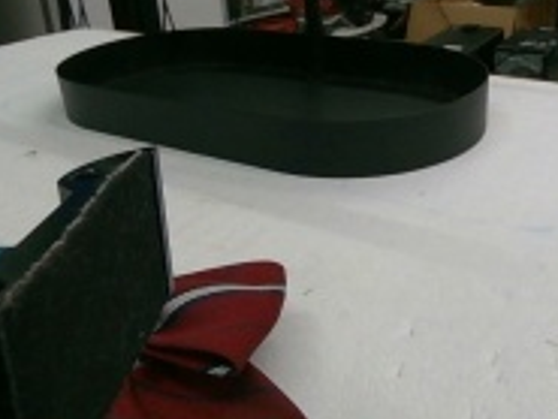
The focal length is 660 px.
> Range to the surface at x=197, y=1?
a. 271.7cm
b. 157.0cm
a
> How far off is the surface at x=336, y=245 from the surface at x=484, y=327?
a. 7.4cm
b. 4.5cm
a
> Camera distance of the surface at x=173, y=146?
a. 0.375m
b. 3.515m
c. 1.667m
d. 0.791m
a
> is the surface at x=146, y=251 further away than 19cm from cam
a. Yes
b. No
b
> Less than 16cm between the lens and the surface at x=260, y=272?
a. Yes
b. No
b
